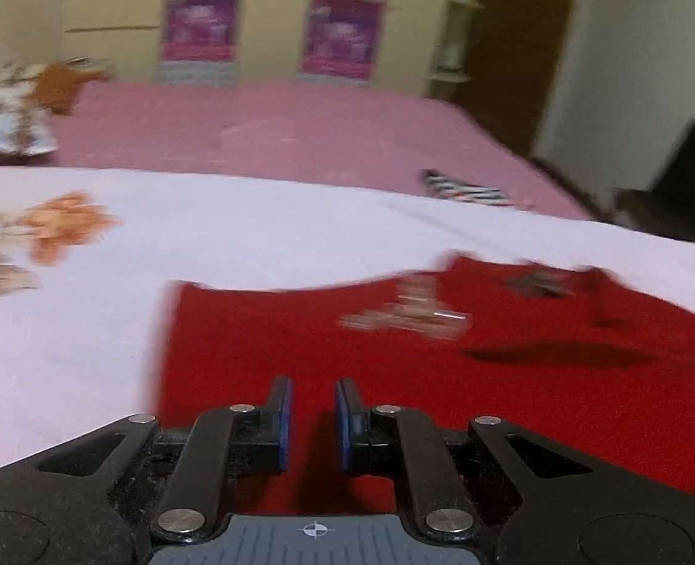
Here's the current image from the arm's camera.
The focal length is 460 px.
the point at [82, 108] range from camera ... 136.4 centimeters
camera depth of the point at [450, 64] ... 276.0 centimeters
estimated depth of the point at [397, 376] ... 18.4 centimeters
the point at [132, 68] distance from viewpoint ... 202.8 centimeters
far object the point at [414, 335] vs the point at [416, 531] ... The point at [414, 335]
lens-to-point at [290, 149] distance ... 106.0 centimeters
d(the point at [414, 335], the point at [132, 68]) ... 241.8 centimeters
